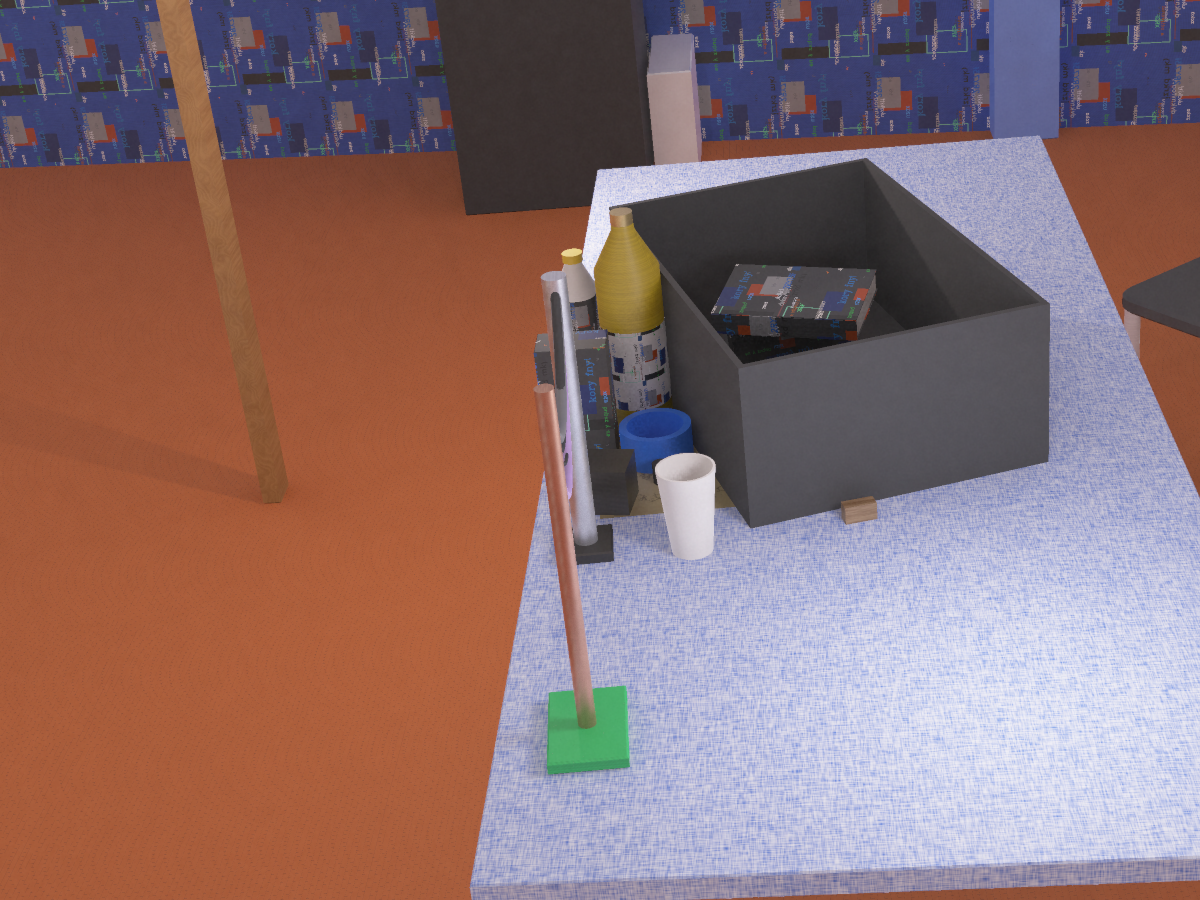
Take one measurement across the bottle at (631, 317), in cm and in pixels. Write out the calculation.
True size ≈ 27.8 cm
Opposite edges: (619, 208), (642, 409)
Apparent size = √((642 − 619)² + (409 − 208)²) = 202 px
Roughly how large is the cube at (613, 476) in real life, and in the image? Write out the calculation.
True size ≈ 8.5 cm
Opposite edges: (610, 449), (617, 514)
Apparent size = √((617 − 610)² + (514 − 449)²) = 65 px
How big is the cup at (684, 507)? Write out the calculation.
True size ≈ 12.8 cm
Opposite edges: (684, 453), (684, 559)
Apparent size = 559 − 453 = 106 px
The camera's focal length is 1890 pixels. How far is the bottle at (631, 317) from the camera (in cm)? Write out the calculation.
Distance = focal length × true size / apparent size = 1890 × 27.8 / 202 = 260.1 cm
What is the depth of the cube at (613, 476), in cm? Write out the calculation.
Distance = focal length × true size / apparent size = 1890 × 8.5 / 65 = 247.2 cm
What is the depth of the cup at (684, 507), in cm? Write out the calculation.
Distance = focal length × true size / apparent size = 1890 × 12.8 / 106 = 228.2 cm
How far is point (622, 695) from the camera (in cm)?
202.9
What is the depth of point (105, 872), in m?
2.941
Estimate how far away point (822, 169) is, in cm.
280.7
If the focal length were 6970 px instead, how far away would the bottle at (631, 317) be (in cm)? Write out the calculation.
Distance = focal length × true size / apparent size = 6970 × 27.8 / 202 = 959.2 cm
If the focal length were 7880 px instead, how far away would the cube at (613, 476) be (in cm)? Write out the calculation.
Distance = focal length × true size / apparent size = 7880 × 8.5 / 65 = 1030.5 cm
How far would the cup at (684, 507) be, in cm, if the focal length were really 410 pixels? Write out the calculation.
Distance = focal length × true size / apparent size = 410 × 12.8 / 106 = 49.5 cm
